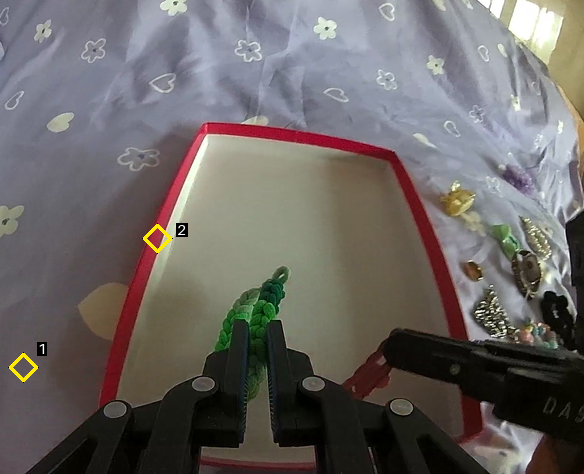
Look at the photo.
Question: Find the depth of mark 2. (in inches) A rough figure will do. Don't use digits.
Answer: seven inches

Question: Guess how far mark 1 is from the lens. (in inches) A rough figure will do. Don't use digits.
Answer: four inches

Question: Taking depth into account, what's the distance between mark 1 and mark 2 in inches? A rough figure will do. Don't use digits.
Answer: five inches

